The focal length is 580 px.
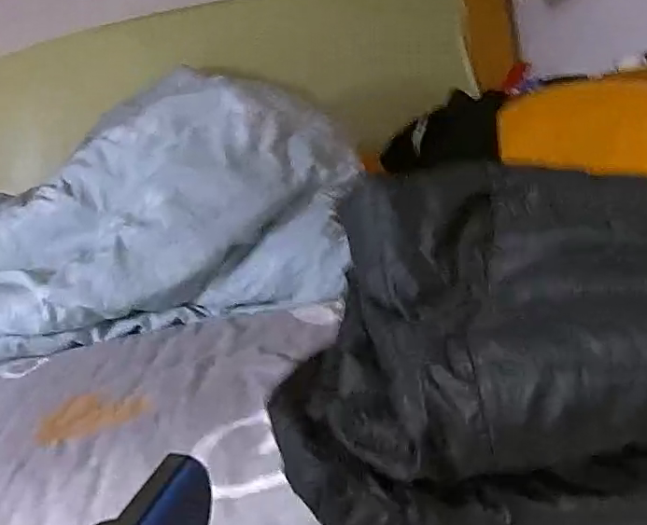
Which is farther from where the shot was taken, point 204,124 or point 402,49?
point 402,49

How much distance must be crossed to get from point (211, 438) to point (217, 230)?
365 mm

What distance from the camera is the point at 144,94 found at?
1.03 m

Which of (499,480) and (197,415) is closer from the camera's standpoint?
(499,480)

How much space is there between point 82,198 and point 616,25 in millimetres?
911

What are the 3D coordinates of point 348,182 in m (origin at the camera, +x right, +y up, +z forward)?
(0.034, 0.112, 0.800)

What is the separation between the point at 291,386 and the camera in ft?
0.88

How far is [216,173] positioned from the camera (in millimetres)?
741

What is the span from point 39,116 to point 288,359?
0.84 meters

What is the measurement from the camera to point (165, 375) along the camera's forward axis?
0.59 m

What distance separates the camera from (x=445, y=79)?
1197mm

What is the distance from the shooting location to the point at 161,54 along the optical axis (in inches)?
42.37

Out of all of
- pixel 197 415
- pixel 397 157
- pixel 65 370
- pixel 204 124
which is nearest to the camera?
pixel 197 415

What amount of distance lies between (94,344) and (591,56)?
37.67 inches

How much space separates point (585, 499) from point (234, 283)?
0.61 metres

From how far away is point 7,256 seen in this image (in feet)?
2.60

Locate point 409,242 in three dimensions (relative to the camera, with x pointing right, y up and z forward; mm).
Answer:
(38, 9, 255)

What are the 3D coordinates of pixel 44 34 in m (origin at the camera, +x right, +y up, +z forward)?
(-0.601, 0.466, 1.025)

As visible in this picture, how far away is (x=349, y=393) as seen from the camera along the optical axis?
22.2 cm

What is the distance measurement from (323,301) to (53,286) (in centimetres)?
36.4

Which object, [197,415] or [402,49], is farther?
[402,49]

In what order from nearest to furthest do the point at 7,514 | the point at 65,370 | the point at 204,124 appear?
the point at 7,514 < the point at 65,370 < the point at 204,124

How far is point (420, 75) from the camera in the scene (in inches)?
46.64
